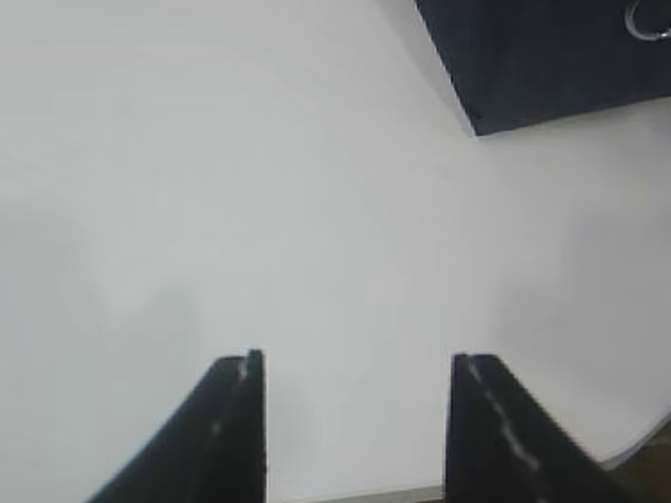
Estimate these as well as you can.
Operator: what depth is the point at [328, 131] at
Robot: 0.416m
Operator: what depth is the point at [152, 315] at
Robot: 0.365m
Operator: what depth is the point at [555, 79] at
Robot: 0.345m
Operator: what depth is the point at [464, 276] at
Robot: 0.370m
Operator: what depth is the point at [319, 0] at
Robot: 0.462m
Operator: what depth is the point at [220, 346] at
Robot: 0.354m
